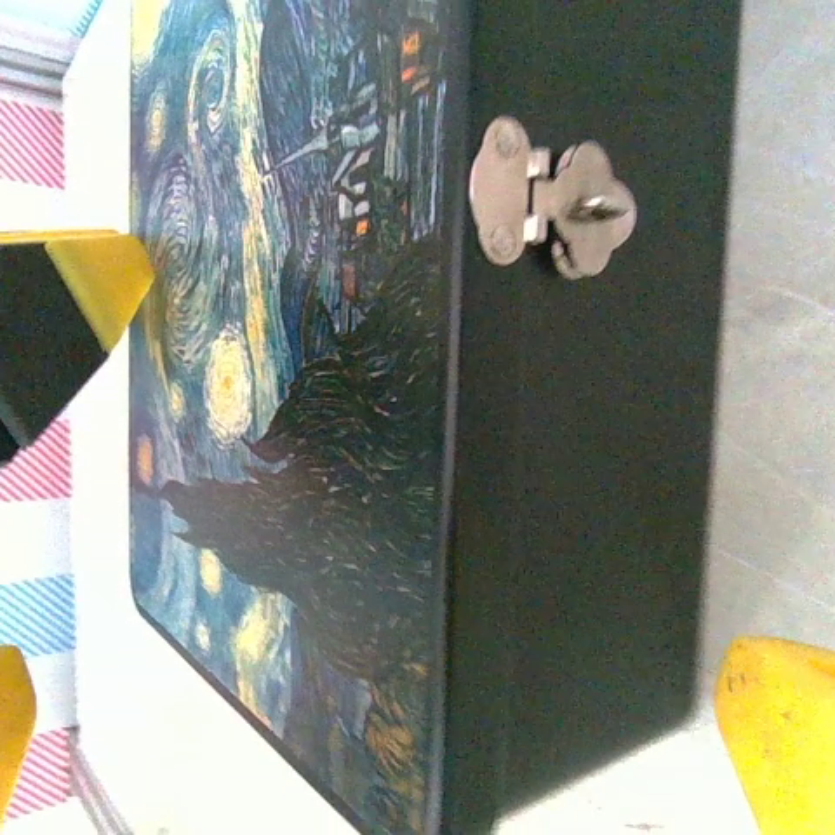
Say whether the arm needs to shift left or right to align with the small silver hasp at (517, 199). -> Right.
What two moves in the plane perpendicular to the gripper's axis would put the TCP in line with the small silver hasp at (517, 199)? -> 22 mm right and 57 mm up.
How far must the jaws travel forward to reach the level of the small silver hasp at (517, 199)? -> 40 mm.
